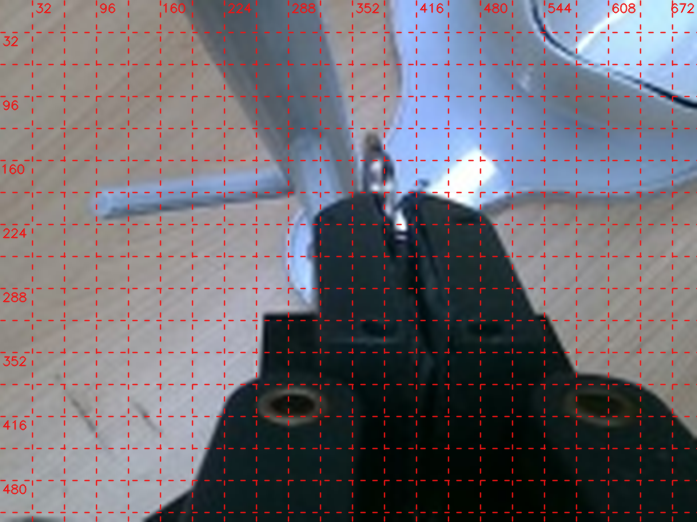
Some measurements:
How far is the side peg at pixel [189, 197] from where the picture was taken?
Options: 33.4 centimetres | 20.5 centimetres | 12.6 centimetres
20.5 centimetres
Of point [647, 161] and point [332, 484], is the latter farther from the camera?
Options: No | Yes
No
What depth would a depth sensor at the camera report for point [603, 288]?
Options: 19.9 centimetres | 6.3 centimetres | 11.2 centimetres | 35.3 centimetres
35.3 centimetres
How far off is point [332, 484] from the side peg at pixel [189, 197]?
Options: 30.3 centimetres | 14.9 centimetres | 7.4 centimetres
14.9 centimetres
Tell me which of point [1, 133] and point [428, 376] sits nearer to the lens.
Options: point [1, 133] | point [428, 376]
point [428, 376]
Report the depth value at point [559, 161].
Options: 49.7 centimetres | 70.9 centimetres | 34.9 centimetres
34.9 centimetres
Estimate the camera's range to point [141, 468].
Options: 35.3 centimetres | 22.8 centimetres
35.3 centimetres
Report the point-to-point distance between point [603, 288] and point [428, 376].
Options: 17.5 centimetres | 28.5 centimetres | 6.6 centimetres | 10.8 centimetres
28.5 centimetres
